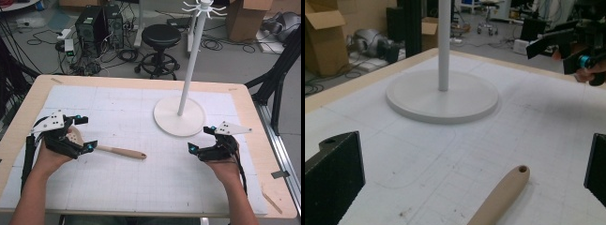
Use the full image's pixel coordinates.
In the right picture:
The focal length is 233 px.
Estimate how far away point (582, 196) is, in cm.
25.8
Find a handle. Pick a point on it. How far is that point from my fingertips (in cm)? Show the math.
Where the fingertips would meet: pixel (470, 143), depth ≈ 11.4 cm
Handle: pixel (492, 209), depth ≈ 22.1 cm
Ahead = object depth − fingertip depth = 22.1 − 11.4 = 10.7 cm
Right of the fingertips ≈ 2.9 cm
Down from the fingertips ≈ 6.9 cm
Straight-line distance = √(ahead² + right² + down²) = √(10.7² + 2.9² + 6.9²) = 13.1 cm
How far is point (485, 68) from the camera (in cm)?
58.7
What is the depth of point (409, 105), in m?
0.383
